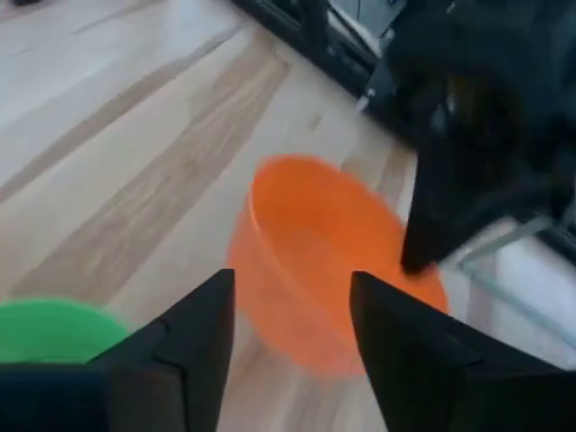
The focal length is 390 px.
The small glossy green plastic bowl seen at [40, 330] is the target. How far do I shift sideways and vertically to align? Left 12.3 centimeters, then down 6.8 centimeters.
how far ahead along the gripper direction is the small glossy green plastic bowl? Approximately 6.9 centimeters.
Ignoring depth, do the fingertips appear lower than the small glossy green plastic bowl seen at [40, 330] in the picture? No.
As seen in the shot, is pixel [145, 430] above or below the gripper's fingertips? Below.
